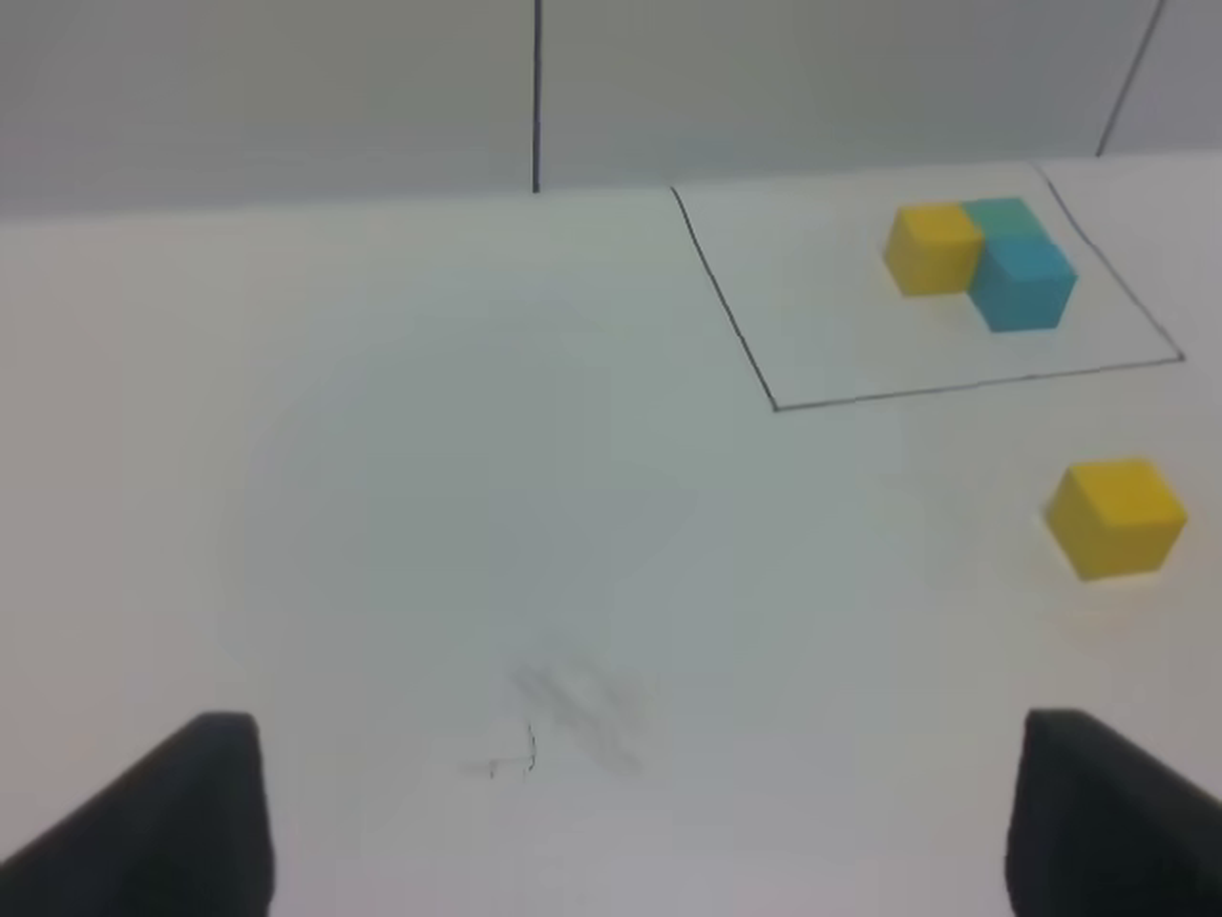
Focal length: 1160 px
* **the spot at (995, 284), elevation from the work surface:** 0.018 metres
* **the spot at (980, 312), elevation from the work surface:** 0.000 metres
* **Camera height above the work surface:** 0.408 metres
